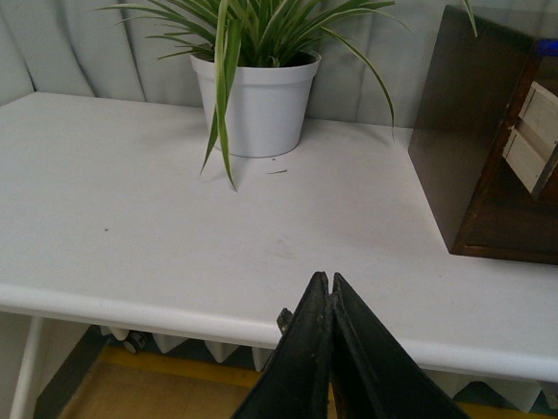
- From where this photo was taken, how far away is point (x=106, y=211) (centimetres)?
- 43.2 cm
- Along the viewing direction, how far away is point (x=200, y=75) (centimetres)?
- 50.7 cm
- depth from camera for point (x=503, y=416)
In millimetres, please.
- 975 mm
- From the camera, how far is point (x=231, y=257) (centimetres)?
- 37.6 cm
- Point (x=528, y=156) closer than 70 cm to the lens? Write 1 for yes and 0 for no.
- 1
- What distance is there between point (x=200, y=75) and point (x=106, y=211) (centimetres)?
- 21.4 cm
